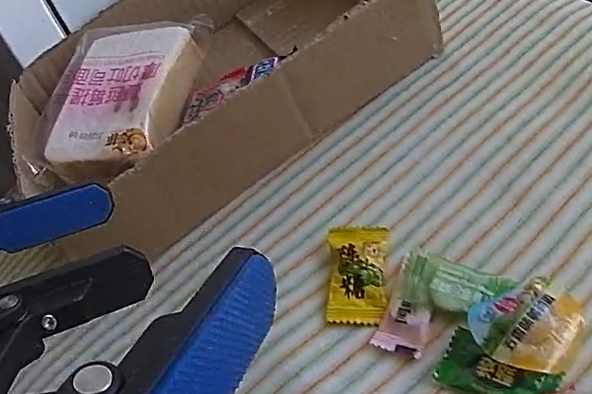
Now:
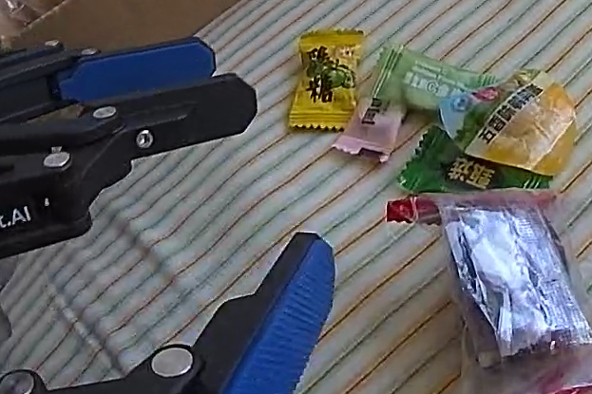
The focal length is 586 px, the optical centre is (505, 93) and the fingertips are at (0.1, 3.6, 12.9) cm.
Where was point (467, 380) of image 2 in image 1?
out of view
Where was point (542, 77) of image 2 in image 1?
[553, 284]
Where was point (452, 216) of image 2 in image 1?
out of view
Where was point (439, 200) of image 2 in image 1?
out of view
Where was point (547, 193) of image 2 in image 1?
[561, 390]
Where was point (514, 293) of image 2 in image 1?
out of view
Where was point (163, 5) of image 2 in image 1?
[196, 193]
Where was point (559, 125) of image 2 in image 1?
[570, 331]
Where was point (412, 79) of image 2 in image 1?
[438, 284]
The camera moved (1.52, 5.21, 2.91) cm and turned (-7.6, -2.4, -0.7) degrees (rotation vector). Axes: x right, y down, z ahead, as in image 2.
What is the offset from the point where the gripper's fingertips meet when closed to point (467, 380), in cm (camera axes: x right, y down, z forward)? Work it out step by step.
Same point in image 1: out of view, so can't triangulate
Estimated depth ≈ 13.0 cm
Right of the camera ≈ -0.9 cm
Down from the camera ≈ 7.0 cm
Offset = (right, down, depth) - fingertips = (-0.9, 7.0, 13.0) - (0.1, 3.6, 12.9) = (-1.0, 3.4, 0.1) cm
If I closed now, would that point be between the fingertips? no
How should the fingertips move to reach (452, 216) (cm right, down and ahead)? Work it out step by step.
Same point in image 1: out of view, so can't triangulate
Estimated depth ≈ 14.2 cm
Right of the camera = (x - centre x) × depth / focal length = (452 - 505) × 14.2 / 586 = -1.3 cm
Down from the camera = (y - centre y) × depth / focal length = (216 - 93) × 14.2 / 586 = 3.0 cm
Offset = (right, down, depth) - fingertips = (-1.3, 3.0, 14.2) - (0.1, 3.6, 12.9) = (-1.4, -0.6, 1.3) cm
If I closed now, would that point be between the fingertips? maybe
